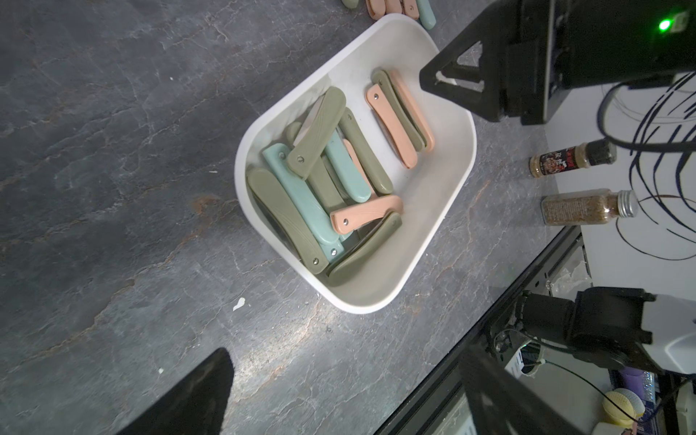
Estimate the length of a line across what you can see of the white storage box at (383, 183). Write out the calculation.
Real span ≈ 16.2 cm
Edge pixels: (301, 82), (430, 240)
Apparent span = √((430 − 301)² + (240 − 82)²) = 204 px
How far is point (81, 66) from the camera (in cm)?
16.5
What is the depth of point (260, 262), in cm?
21.4
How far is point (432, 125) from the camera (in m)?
0.298
